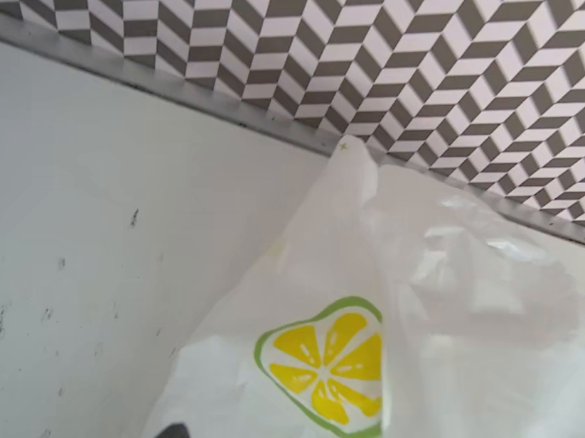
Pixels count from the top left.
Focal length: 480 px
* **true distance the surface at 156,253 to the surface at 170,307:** 4 centimetres
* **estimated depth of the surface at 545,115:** 38 centimetres
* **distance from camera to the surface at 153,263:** 38 centimetres
